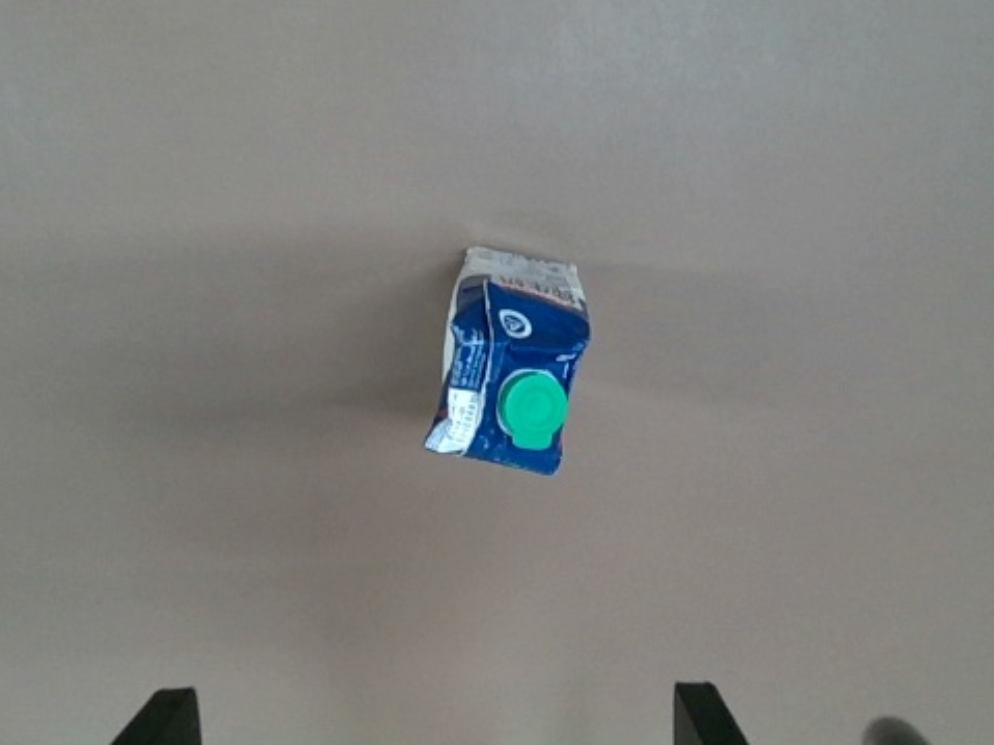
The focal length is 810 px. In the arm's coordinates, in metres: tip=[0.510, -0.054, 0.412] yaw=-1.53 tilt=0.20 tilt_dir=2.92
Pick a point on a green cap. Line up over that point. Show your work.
Green cap: at (509, 389)
Spot straight below the gripper: (486, 390)
Offset right in the picture ≈ 0.011 m
Offset up in the picture ≈ 0.000 m
Picture right, in the arm's axes = (cos(yaw), sin(yaw)) = (cos(-1.53), sin(-1.53)) = (0.041, -0.999)
Picture up, in the arm's axes = (-sin(yaw), cos(yaw)) = (0.999, 0.041)
Move = offset right · picture right + offset up · picture up = 0.011 · (0.041, -0.999) + 0.000 · (0.999, 0.041) = (0.000, -0.011) m
Goal = tip + move = (0.510, -0.054) + (0.000, -0.011) = (0.510, -0.065) m
Length of the move = √(0.000² + (-0.011)²) = 0.011 m
Lined up to begin with (within 0.02 m)? 0.011 < 0.02, so yes
